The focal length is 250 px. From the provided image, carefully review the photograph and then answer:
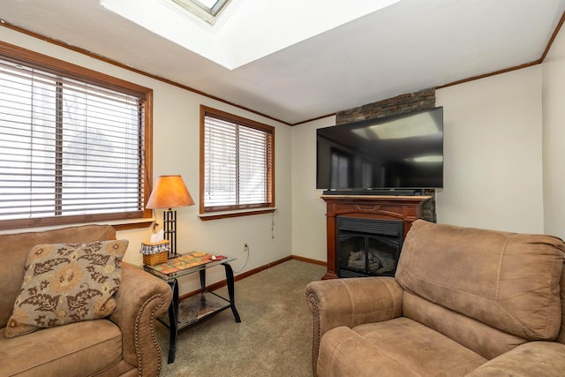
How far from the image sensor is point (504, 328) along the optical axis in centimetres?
107

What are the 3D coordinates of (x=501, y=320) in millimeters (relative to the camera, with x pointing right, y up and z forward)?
(955, -572, 1074)

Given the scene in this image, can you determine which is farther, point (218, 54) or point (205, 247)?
point (205, 247)

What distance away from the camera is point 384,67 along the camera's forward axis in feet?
7.59

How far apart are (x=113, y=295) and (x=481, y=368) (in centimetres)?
178

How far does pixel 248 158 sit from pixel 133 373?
2.63m

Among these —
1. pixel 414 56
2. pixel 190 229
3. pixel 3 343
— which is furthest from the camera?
pixel 190 229

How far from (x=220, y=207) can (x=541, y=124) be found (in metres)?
3.35

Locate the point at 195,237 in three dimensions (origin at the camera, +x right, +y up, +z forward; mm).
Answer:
(-961, -546, 2729)

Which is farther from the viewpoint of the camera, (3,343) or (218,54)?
(218,54)

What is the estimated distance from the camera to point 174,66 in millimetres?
2244

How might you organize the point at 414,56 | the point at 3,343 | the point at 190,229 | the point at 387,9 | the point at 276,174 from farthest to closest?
the point at 276,174 → the point at 190,229 → the point at 414,56 → the point at 387,9 → the point at 3,343

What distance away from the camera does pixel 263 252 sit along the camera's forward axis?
3.62 metres

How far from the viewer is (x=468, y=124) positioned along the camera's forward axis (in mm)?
2619

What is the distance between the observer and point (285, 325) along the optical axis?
215cm

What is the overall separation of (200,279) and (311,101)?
2482 millimetres

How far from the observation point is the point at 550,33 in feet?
6.05

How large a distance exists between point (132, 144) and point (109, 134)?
7.6 inches

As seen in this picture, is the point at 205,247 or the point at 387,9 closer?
the point at 387,9

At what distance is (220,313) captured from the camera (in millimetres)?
2354

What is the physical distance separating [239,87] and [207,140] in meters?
0.73

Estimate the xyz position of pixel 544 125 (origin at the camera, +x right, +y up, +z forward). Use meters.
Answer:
(2.31, 0.55, 2.17)

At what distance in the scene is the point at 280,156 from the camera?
3.98 metres
